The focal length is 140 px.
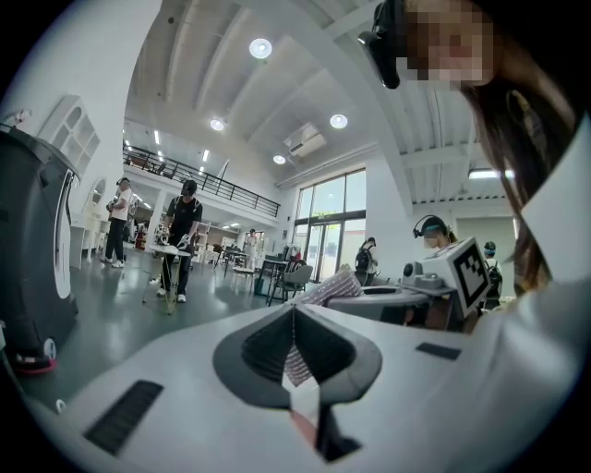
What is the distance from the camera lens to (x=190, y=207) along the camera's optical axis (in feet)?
5.037

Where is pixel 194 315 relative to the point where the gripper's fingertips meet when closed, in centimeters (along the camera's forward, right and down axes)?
(110.8, -108.3, 81.4)

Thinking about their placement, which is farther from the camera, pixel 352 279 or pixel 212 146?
pixel 212 146

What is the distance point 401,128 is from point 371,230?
2.668 m

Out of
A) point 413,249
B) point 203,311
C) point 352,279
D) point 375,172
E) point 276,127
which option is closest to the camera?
point 352,279

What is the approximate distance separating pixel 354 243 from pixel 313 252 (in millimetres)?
1627

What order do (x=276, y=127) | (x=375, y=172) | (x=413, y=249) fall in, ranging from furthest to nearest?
(x=276, y=127) > (x=375, y=172) > (x=413, y=249)

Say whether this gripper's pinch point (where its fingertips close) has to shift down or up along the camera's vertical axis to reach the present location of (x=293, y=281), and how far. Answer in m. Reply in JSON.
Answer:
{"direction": "down", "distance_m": 0.536}

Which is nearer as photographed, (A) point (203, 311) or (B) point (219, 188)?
(A) point (203, 311)

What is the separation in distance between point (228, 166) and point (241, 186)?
3.317 ft

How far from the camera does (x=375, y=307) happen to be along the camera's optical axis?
0.113 m

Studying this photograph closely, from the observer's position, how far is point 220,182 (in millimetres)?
5175

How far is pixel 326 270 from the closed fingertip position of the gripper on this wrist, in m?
4.827

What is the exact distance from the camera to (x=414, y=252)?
8.511 ft

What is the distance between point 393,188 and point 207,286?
491.6 cm

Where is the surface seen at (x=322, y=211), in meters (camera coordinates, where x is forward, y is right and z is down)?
(5.285, 1.155, -0.977)

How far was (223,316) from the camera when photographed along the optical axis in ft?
4.689

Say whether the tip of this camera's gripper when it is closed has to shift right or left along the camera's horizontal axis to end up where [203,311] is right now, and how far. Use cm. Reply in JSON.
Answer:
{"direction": "left", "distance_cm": 106.8}

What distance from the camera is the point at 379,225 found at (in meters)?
3.339

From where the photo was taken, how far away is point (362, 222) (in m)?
4.064

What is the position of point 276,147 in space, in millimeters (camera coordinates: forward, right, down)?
(5426, -704, -3853)

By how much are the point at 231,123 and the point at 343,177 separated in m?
4.963

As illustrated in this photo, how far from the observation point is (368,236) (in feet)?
11.490

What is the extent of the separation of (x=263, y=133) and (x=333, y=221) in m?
4.420

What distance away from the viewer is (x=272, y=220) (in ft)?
21.380

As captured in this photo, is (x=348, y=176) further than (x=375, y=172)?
Yes

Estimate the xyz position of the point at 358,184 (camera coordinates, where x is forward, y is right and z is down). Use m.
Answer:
(4.305, 2.225, -1.760)
